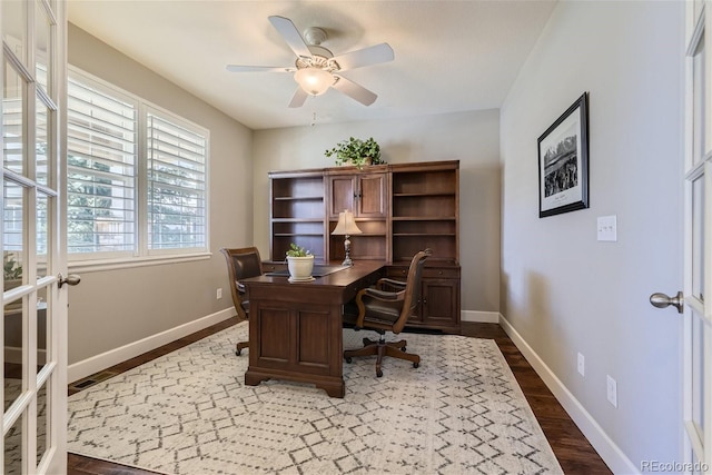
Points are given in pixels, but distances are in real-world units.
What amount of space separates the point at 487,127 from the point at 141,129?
383 centimetres

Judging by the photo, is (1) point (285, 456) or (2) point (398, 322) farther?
(2) point (398, 322)

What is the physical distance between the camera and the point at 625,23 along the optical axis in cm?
142

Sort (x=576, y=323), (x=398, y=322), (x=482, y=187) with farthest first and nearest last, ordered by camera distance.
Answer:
(x=482, y=187) > (x=398, y=322) > (x=576, y=323)

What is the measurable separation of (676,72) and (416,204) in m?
3.11

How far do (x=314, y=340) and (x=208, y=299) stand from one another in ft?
7.20

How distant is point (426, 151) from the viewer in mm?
4250

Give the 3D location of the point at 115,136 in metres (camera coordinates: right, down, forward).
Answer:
(-2.08, -0.87, 2.78)

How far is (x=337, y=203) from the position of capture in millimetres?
4219

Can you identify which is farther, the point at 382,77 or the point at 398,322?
the point at 382,77

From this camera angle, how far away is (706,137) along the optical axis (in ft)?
2.39

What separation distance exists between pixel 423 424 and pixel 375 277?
152 cm

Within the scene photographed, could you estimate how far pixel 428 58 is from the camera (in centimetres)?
284

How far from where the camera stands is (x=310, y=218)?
4.31 m

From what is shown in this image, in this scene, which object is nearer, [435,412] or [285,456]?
[285,456]

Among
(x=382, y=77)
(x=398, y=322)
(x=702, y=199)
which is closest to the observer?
(x=702, y=199)

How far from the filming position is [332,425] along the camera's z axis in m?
1.86

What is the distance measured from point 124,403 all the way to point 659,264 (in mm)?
2957

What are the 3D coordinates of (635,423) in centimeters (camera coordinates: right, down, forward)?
(117, 77, 134)

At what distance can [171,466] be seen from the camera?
1527 mm

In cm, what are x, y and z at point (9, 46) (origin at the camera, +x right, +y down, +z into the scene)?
(-90, -50, 84)

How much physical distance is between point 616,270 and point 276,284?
1946 millimetres

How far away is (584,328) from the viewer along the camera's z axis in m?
1.81
